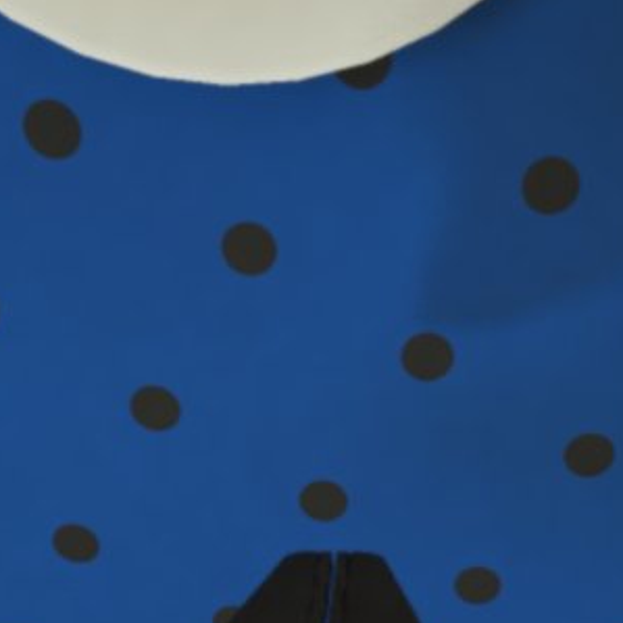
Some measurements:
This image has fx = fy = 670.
Depth estimate for the spot at pixel (248, 369), please. Answer in mm.
Answer:
165 mm
Depth estimate for the spot at pixel (169, 534), please. Answer in mm.
Answer:
185 mm
Depth estimate for the spot at pixel (255, 446), please. Answer in mm.
Answer:
172 mm
Depth estimate for the spot at pixel (601, 353), please. Answer in mm.
Answer:
151 mm
